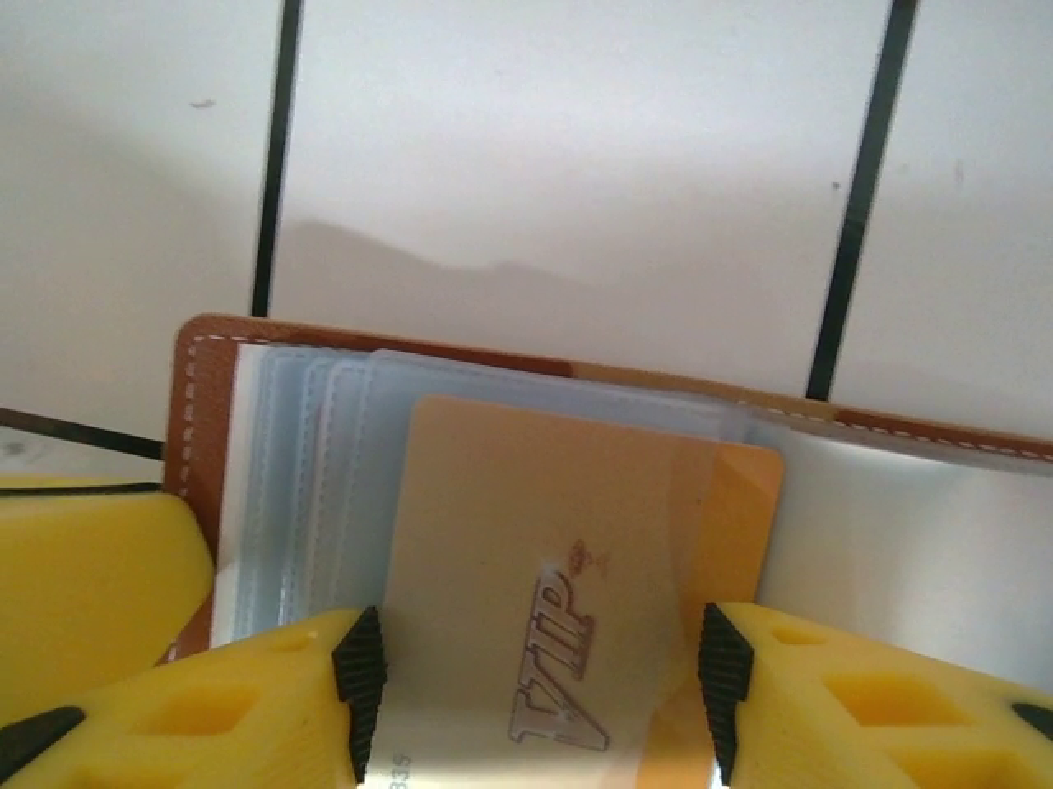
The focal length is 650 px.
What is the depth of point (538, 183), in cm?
11.0
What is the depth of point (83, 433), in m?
0.13
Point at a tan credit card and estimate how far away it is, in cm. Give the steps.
Location: (565, 546)
Edges: (387, 588), (697, 637)
Apparent size = √((697 − 387)² + (637 − 588)²) = 314 px
True size ≈ 4.5 cm
Distance from the camera = focal length × true size ÷ apparent size = 650 × 4.5 ÷ 314 = 9.3 cm
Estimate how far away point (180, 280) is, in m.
0.12
